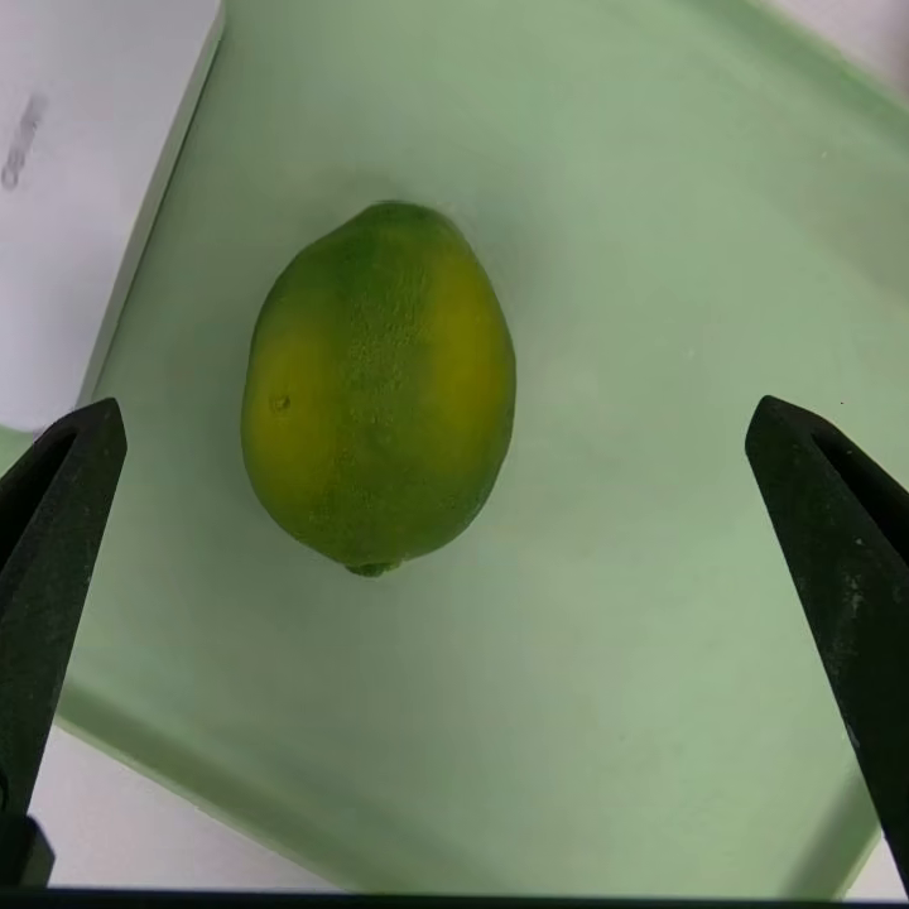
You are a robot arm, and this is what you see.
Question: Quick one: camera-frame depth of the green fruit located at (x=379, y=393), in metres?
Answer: 0.165 metres

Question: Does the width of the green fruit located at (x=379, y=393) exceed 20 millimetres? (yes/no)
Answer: yes

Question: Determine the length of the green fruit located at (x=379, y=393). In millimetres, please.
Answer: 83 millimetres

